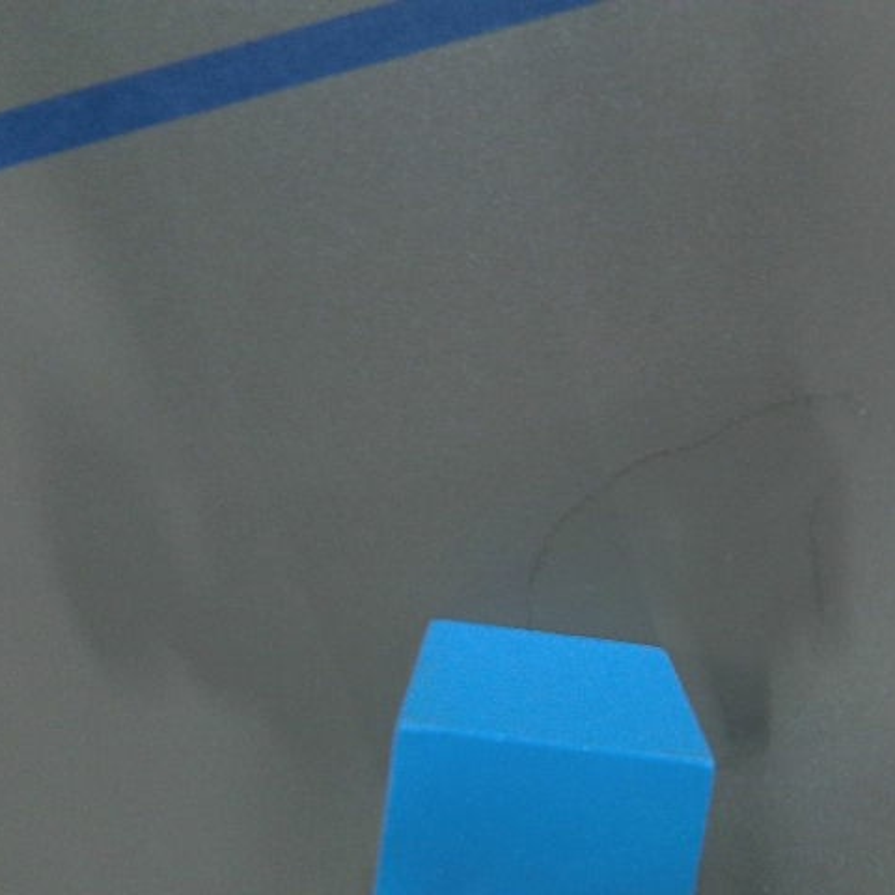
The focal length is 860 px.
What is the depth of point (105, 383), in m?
0.174
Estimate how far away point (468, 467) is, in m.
0.178
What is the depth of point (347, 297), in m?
0.172
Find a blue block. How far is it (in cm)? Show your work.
Pixel: (552, 772)
Opposite edges: (394, 755), (709, 794)
Span in the image = √((709 − 394)² + (794 − 755)²) = 317 px
Actual span ≈ 4.8 cm
Depth = focal length × actual span / span in the image = 860 × 4.8 / 317 = 13.0 cm
